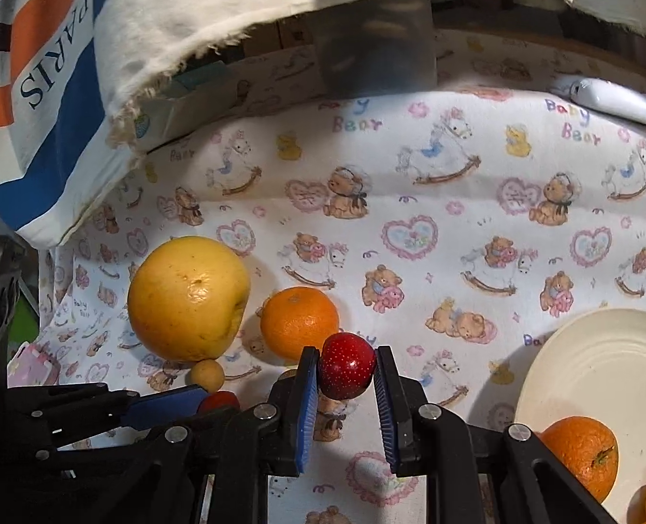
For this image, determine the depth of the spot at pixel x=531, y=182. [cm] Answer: 13.6
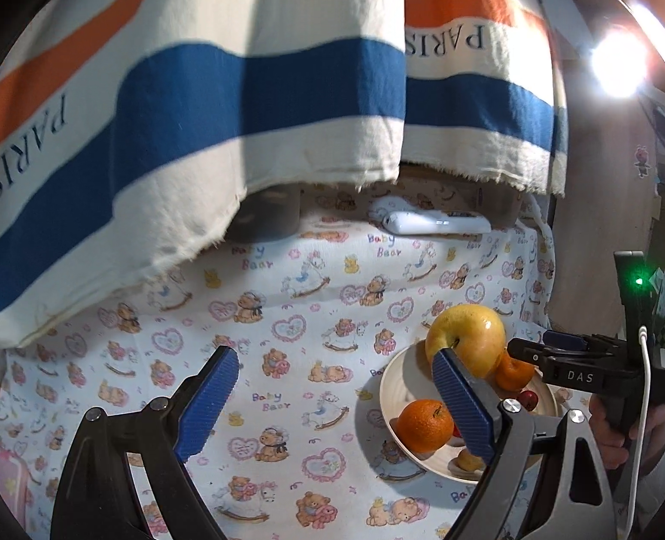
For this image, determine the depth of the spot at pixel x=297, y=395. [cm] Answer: 24.8
